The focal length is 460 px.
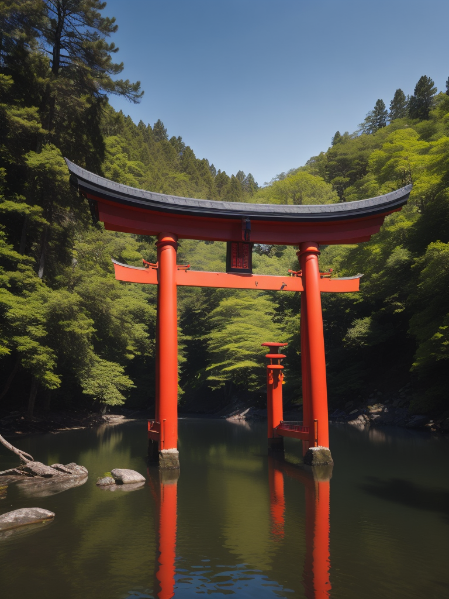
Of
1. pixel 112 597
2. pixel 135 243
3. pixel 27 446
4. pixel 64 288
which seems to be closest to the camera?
pixel 112 597

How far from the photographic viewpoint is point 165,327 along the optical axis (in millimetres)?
11875

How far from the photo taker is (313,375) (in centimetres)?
1236

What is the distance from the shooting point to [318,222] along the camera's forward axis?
12992 millimetres

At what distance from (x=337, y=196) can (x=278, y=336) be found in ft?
64.4

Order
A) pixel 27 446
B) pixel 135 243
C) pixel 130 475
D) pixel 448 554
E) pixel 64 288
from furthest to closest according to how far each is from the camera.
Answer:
pixel 135 243 → pixel 64 288 → pixel 27 446 → pixel 130 475 → pixel 448 554

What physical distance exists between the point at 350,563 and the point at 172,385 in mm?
6767

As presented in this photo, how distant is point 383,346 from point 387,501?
21241 millimetres

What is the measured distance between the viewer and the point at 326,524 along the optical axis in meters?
7.32

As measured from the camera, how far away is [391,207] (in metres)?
13.0

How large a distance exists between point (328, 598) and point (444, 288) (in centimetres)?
1568

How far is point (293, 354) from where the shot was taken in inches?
1195

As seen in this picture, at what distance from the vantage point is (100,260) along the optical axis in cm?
2462

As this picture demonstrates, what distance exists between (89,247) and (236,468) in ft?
45.7

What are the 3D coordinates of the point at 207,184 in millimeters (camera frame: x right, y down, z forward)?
(-2266, -15095, 60375)

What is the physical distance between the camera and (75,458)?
44.9 feet

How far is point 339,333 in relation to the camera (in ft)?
100

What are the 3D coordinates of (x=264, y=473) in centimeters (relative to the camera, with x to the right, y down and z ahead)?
(103, 448, 1184)

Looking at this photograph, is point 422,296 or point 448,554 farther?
point 422,296

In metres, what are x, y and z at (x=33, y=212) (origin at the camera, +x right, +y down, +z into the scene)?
(-7.29, -3.32, 17.55)

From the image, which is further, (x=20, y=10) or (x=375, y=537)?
(x=20, y=10)

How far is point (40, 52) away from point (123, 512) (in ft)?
61.8
